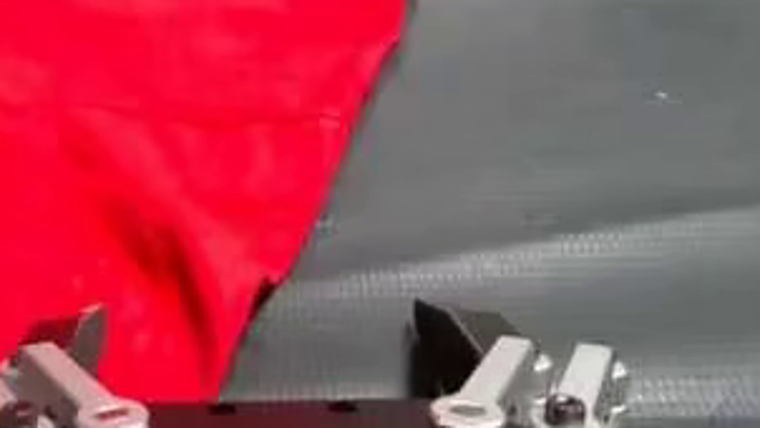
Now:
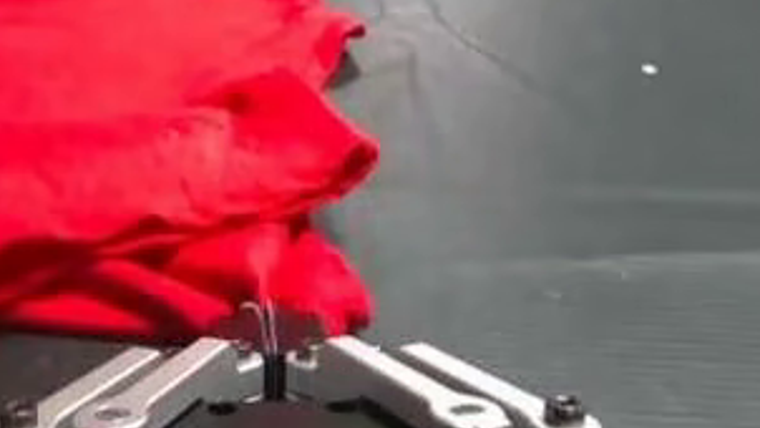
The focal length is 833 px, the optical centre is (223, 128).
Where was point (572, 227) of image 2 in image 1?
out of view
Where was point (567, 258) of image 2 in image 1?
out of view
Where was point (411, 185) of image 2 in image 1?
out of view
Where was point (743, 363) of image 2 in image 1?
out of view
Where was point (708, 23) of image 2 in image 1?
out of view
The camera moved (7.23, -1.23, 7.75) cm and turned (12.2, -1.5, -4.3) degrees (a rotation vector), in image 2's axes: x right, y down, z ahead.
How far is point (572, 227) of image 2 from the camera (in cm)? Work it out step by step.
Match in image 1: out of view, so can't triangulate
Estimated depth ≈ 28.1 cm
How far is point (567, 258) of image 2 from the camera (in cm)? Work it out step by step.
Match in image 1: out of view, so can't triangulate
Estimated depth ≈ 26.7 cm
